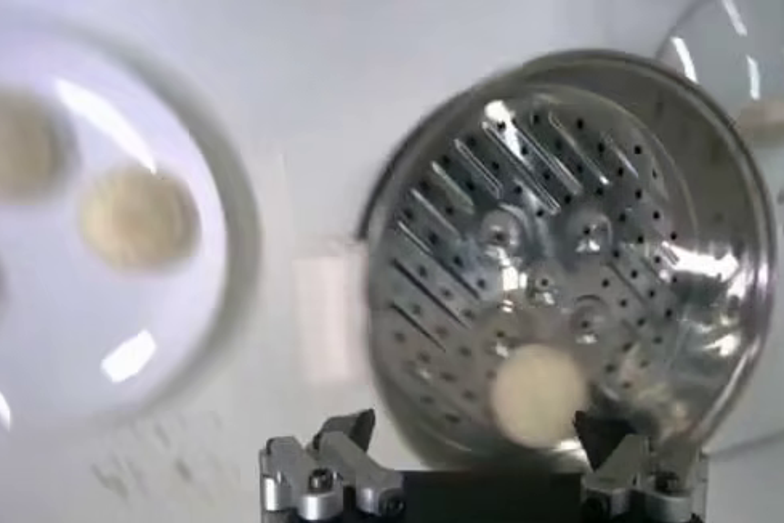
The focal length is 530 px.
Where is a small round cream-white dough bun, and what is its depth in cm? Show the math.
Pixel: (137, 214)
Edges: (139, 166), (139, 270)
Size in pixels = 270 - 166 = 104 px
Actual size ≈ 8.7 cm
Depth = focal length * actual size / size in pixels = 530 * 8.7 / 104 = 44.3 cm
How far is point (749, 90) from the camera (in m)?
0.620
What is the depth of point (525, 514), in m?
0.146
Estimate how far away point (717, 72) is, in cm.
60.2
